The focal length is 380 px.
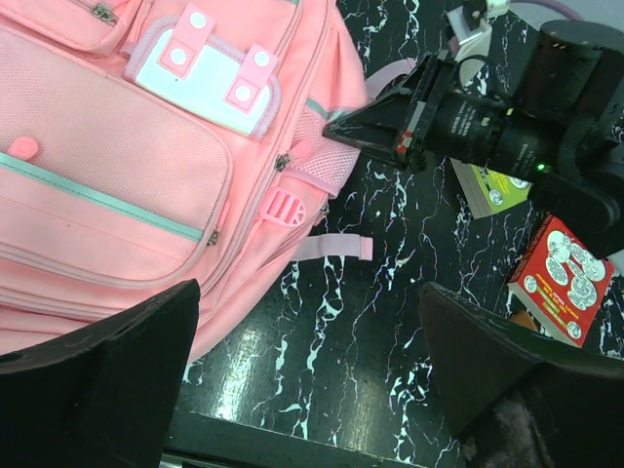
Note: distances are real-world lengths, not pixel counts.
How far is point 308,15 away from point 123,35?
6.58 inches

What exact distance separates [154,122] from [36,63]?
0.084m

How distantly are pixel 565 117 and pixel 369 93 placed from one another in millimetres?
243

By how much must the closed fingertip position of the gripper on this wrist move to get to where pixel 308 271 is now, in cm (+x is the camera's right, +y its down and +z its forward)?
(-0.3, 1.7, 26.0)

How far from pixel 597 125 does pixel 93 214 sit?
1.191ft

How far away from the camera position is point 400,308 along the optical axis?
1.455ft

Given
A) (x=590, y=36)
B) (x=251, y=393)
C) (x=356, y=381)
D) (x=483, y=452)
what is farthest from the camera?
(x=356, y=381)

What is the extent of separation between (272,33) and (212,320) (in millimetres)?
261

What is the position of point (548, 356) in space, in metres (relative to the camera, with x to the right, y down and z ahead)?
(0.046, 0.023, 0.074)

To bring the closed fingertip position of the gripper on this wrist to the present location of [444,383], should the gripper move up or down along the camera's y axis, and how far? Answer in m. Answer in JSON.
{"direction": "down", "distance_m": 0.027}

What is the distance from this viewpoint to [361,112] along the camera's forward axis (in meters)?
0.352

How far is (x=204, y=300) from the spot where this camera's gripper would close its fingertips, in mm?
193

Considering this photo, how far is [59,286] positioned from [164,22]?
219 millimetres

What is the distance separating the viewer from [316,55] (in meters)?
0.358

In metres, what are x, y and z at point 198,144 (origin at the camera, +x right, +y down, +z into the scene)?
(-0.095, -0.077, 0.314)

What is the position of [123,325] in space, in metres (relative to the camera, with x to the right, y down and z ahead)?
(-0.048, 0.022, 0.095)

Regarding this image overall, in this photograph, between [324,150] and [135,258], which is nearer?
[135,258]

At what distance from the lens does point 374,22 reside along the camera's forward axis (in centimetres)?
51.0

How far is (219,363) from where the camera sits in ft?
1.178

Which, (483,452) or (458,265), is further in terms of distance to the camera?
(458,265)

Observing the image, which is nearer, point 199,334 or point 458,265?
point 199,334

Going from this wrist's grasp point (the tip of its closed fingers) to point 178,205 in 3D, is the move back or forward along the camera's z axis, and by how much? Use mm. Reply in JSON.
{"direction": "forward", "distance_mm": 152}

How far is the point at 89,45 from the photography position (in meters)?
0.286

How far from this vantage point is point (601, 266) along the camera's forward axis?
561 mm

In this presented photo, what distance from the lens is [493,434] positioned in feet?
0.289

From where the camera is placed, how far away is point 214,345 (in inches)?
13.31

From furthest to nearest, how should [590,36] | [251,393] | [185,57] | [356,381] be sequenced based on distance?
[356,381], [251,393], [185,57], [590,36]
